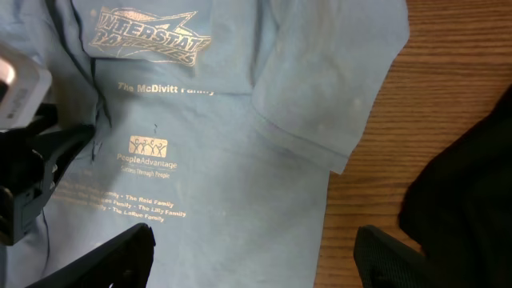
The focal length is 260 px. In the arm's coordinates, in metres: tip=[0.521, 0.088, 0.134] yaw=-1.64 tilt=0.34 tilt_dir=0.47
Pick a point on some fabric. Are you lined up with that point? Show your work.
Fabric: pixel (235, 82)
Spot straight below the gripper: (282, 161)
Error right in the image ≈ -0.043 m
Error up in the image ≈ 0.069 m
Image right, in the arm's axes = (cos(yaw), sin(yaw)) = (cos(-1.64), sin(-1.64)) = (-0.069, -0.998)
Image up, in the arm's axes = (-sin(yaw), cos(yaw)) = (0.998, -0.069)
Move = error right * image right + error up * image up = -0.043 * (-0.069, -0.998) + 0.069 * (0.998, -0.069) = (0.072, 0.038) m
Goal = tip + move = (0.521, 0.088) + (0.072, 0.038) = (0.593, 0.126) m
Distance to move = sqrt(0.072^2 + 0.038^2) = 0.081 m
Lined up (within 0.02 m)? 0.081 >= 0.02, so no
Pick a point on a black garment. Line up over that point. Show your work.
Black garment: pixel (456, 214)
Spot straight below the gripper: (282, 161)
Error right in the image ≈ 0.131 m
Error up in the image ≈ -0.031 m
Image right, in the arm's axes = (cos(yaw), sin(yaw)) = (cos(-1.64), sin(-1.64)) = (-0.069, -0.998)
Image up, in the arm's axes = (-sin(yaw), cos(yaw)) = (0.998, -0.069)
Move = error right * image right + error up * image up = 0.131 * (-0.069, -0.998) + (-0.031) * (0.998, -0.069) = (-0.040, -0.129) m
Goal = tip + move = (0.521, 0.088) + (-0.040, -0.129) = (0.481, -0.041) m
Distance to move = sqrt((-0.040)^2 + (-0.129)^2) = 0.135 m
Already lined up (within 0.02 m)? 0.135 >= 0.02, so no
